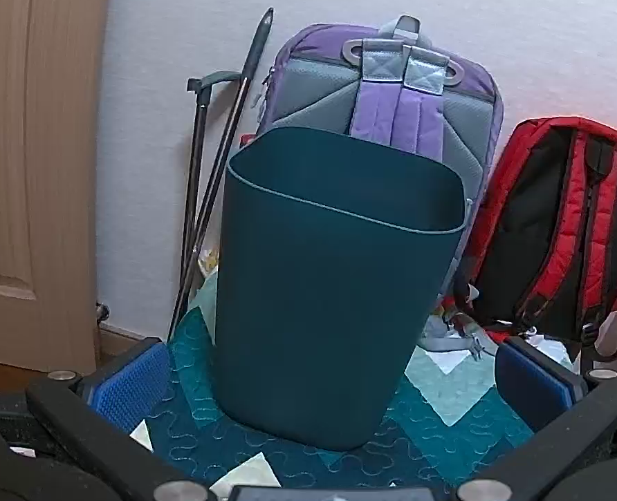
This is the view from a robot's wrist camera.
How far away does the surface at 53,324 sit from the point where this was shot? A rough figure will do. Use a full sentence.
In this image, the depth of the surface at 53,324 is roughly 946 millimeters.

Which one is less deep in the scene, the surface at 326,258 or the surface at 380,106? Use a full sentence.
Of the two, the surface at 326,258 and the surface at 380,106, the one nearest the camera is the surface at 326,258.

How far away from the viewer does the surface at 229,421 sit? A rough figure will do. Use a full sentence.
Along the camera's viewing axis, the surface at 229,421 is 551 millimeters out.

